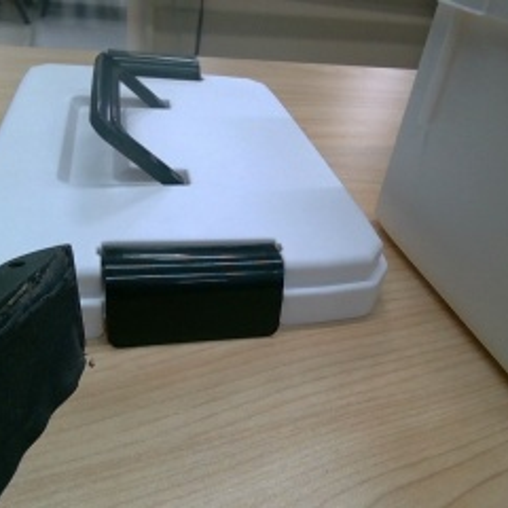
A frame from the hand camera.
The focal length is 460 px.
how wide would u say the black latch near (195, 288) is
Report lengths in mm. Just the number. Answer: 37
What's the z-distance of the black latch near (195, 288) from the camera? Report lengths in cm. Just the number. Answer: 16.9
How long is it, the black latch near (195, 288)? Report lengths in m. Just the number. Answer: 0.064
